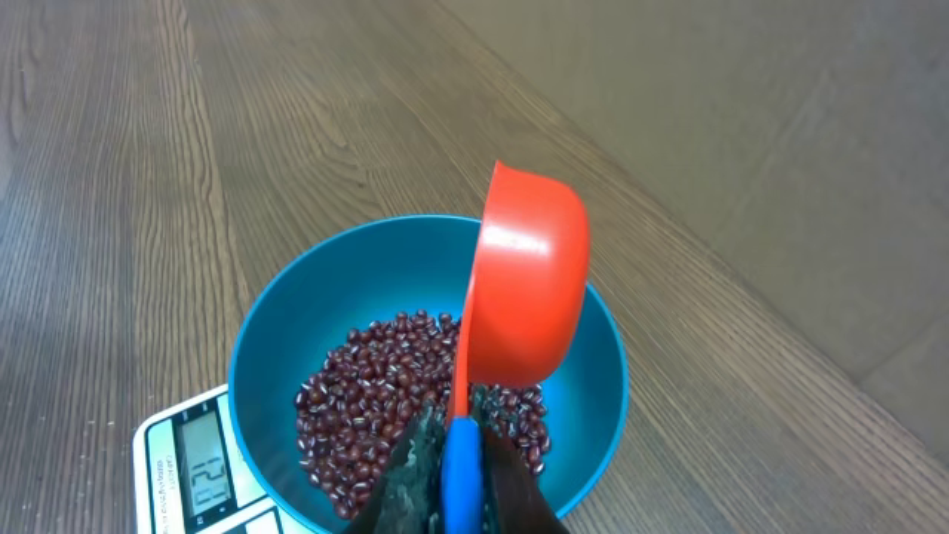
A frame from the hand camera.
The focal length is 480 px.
How much farther forward along the gripper's axis is the bowl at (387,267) than the fingertips?
=> 17.8 centimetres
How far the fingers are from the scale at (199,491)?
=> 21.4 centimetres
How should I move — left/right, up/down — so the gripper aims at the scoop at (531,252)?
=> right: 1.4 centimetres; up: 2.6 centimetres
Horizontal alignment with the bowl requires moving which way, left or right?
=> left
Distance the end effector must still advance to draw even with the scoop at (531,252)?
=> 3.3 centimetres
